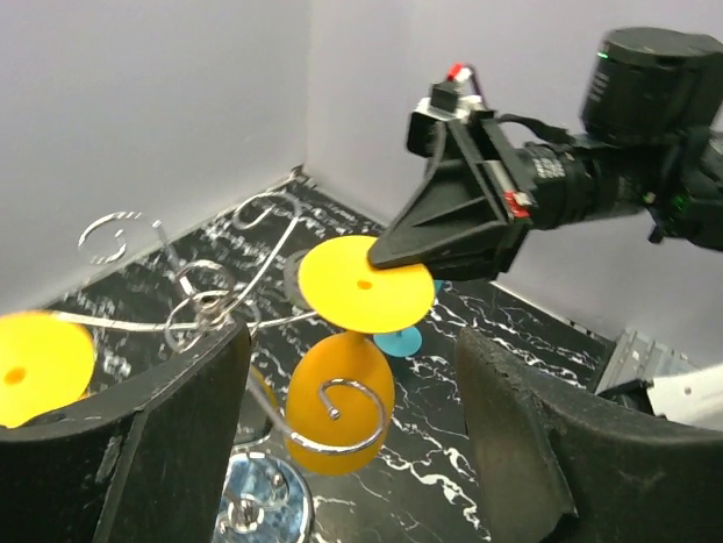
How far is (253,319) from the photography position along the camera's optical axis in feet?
2.302

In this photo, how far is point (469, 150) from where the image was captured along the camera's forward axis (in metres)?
0.290

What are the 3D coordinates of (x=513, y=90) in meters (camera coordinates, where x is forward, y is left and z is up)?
(0.674, -0.224, 0.268)

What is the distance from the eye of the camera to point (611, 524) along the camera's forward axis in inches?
2.41

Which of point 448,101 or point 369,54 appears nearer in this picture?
point 448,101

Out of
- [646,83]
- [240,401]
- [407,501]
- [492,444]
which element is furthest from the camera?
[407,501]

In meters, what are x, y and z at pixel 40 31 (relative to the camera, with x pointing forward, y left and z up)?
(0.556, 0.399, 0.297)

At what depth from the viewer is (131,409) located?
0.077 m

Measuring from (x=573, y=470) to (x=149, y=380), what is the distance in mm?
80

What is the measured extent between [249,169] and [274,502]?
667 millimetres

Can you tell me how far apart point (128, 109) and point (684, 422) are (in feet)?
2.677

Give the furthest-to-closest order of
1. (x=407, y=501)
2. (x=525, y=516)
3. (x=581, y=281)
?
(x=581, y=281)
(x=407, y=501)
(x=525, y=516)

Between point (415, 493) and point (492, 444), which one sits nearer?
point (492, 444)

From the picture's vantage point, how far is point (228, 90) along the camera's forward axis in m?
0.812

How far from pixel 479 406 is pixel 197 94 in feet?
2.605

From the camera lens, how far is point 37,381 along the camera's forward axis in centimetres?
22.5

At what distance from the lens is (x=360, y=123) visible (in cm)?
89.9

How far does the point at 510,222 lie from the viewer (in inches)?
10.07

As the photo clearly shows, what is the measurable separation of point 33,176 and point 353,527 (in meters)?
0.623

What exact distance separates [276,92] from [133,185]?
333 mm

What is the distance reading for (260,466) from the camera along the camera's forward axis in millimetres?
512

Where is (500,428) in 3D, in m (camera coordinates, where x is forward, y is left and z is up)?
(0.101, -0.031, -0.035)

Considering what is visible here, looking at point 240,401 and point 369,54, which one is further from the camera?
point 369,54
